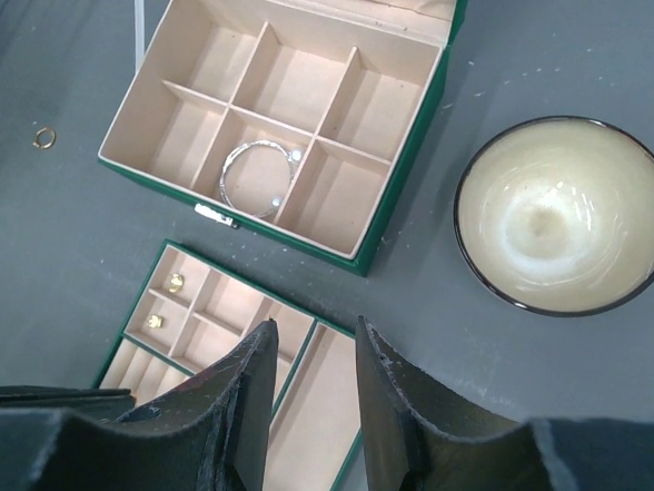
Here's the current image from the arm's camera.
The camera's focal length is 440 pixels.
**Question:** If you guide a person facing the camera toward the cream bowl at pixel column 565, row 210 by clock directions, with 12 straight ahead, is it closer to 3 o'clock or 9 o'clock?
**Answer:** 9 o'clock

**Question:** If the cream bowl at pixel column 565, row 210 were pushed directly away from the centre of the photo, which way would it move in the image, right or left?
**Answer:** right

